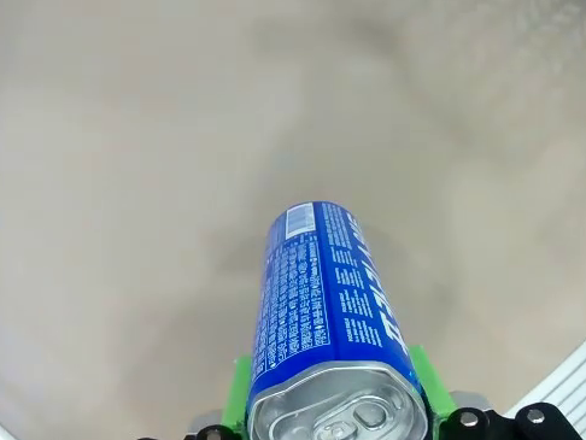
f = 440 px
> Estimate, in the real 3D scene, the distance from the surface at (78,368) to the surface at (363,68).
0.28 m
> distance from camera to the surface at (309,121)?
0.24 m
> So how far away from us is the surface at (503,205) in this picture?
0.26 m
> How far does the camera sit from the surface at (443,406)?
0.11 m
